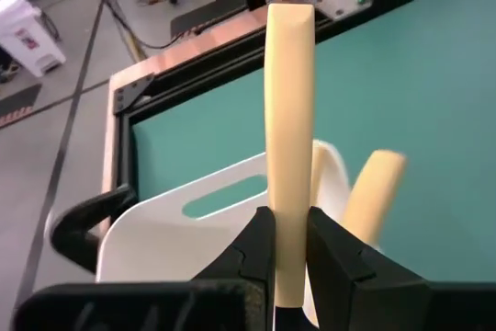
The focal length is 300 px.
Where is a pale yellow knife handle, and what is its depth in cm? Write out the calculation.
Position in the image: (379, 177)
Edge pixels: (354, 187), (391, 201)
Span in the image = √((391 − 354)² + (201 − 187)²) = 40 px
Real span ≈ 1.9 cm
Depth = focal length × real span / span in the image = 300 × 1.9 / 40 = 14.2 cm
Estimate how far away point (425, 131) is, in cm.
24.8
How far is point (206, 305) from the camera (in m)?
0.04
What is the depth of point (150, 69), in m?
0.47
